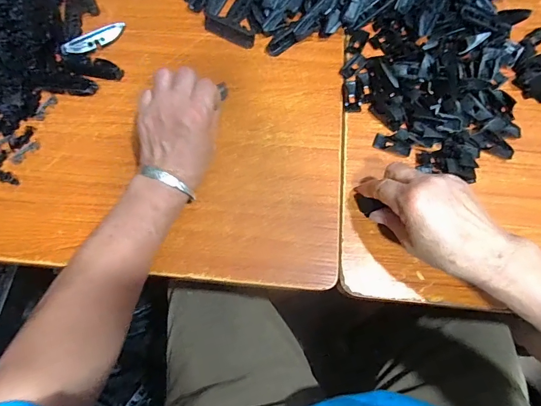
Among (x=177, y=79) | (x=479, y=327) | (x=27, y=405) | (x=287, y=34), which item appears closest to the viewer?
(x=27, y=405)

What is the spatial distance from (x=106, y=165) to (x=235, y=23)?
0.806ft

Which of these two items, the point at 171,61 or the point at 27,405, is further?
the point at 171,61

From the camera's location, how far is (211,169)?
0.425 m

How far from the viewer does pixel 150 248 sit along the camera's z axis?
34.8 centimetres

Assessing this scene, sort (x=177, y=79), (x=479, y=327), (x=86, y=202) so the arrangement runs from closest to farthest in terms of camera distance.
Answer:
(x=177, y=79) → (x=86, y=202) → (x=479, y=327)

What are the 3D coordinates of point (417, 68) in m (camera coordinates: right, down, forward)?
(0.177, -0.163, 0.446)

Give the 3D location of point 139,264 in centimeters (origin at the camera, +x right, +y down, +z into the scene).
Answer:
(-11.8, 5.5, 33.7)

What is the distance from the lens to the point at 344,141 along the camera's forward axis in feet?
1.423

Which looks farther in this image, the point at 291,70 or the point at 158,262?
the point at 291,70

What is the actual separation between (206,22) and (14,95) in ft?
0.821

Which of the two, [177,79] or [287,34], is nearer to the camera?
[177,79]

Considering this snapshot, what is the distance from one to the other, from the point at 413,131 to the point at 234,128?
208 mm

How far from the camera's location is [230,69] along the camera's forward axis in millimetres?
464

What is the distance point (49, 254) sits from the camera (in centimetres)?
39.9

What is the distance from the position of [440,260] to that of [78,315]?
29.5 cm

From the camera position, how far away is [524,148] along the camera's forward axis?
0.433 metres

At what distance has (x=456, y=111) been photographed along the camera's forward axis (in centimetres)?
42.9

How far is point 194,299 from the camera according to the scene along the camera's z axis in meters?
0.492

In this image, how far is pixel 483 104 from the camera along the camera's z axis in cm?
44.0

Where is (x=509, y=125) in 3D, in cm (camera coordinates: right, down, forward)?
(27.9, -9.1, 43.6)

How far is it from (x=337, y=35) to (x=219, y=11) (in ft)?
0.519

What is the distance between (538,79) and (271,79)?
1.072 feet
